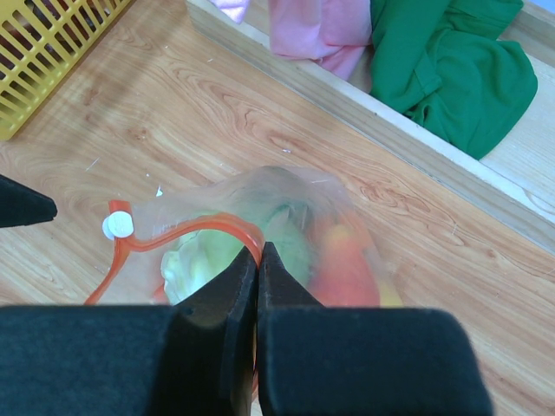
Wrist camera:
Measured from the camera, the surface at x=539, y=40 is 16 inches away.
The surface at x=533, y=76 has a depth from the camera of 16 inches.
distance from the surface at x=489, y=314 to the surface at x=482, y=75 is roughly 11 inches
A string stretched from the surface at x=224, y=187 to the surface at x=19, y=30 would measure 11 inches.
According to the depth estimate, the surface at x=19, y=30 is 14 inches from the camera.
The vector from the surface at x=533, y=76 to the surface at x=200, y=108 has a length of 16 inches.
